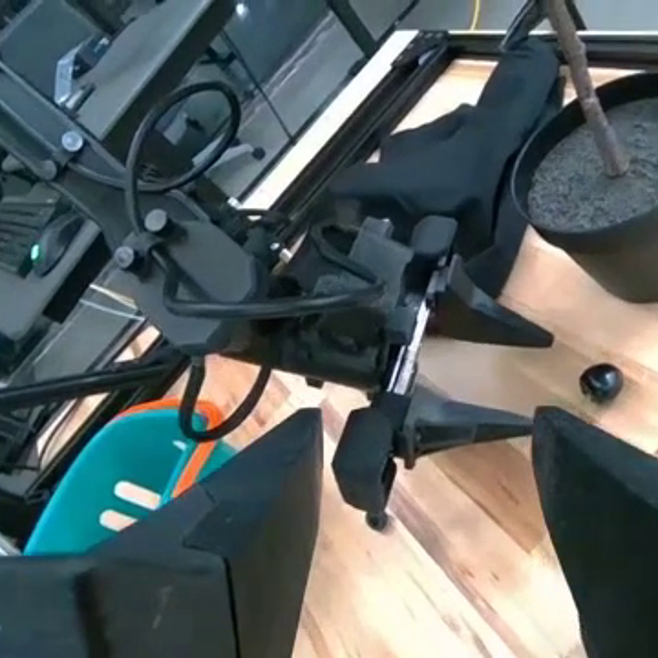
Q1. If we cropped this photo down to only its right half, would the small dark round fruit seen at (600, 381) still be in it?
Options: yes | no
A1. yes

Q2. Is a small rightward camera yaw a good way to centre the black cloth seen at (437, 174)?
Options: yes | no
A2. yes

